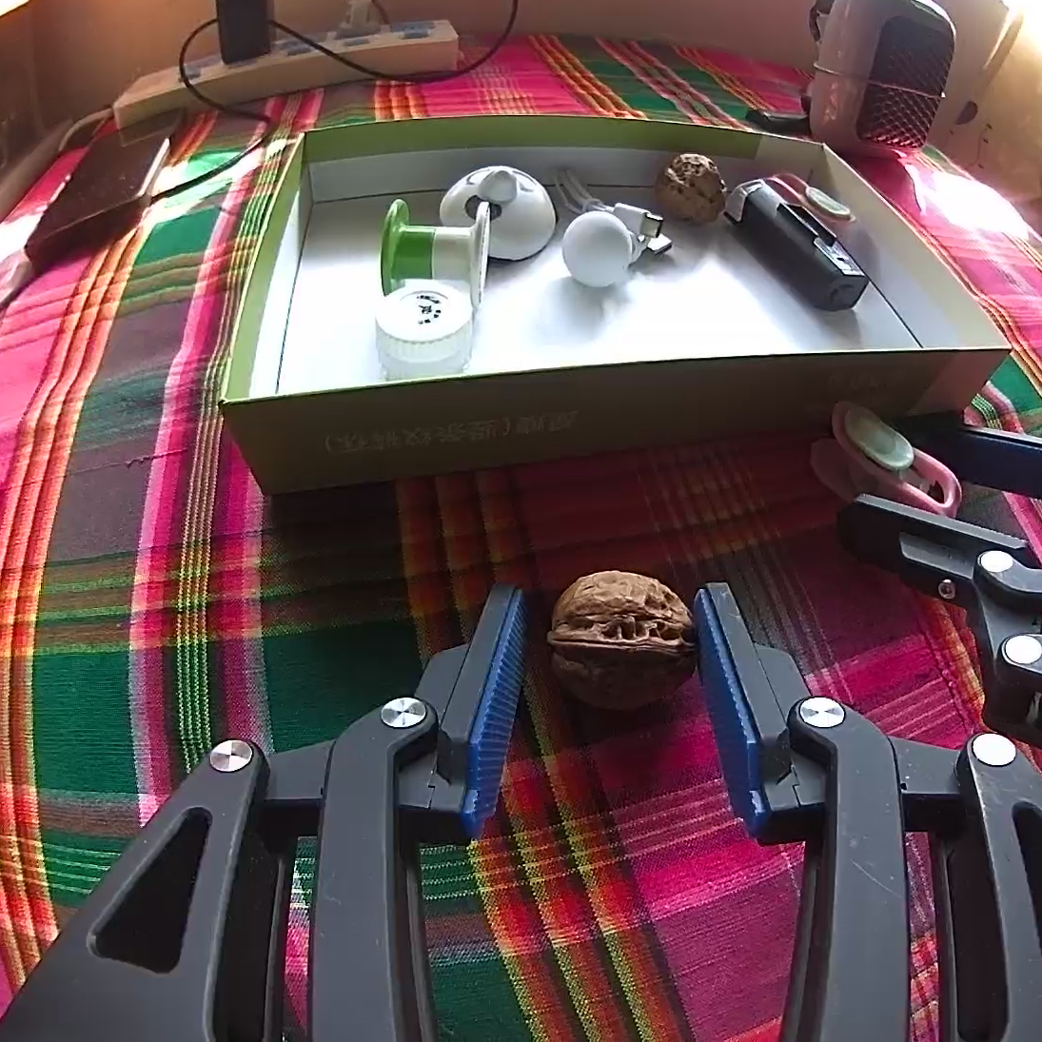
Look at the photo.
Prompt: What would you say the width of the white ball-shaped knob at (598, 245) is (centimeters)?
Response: Approximately 2.4 centimeters

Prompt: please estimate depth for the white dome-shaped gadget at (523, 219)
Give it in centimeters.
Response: Approximately 19.1 centimeters

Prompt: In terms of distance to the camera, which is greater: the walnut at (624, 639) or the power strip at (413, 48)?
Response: The power strip

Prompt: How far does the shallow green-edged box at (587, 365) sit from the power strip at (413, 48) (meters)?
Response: Approximately 0.336 meters

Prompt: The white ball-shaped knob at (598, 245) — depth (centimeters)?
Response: Approximately 18.3 centimeters

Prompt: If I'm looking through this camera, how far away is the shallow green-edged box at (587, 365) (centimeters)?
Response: Approximately 12.4 centimeters

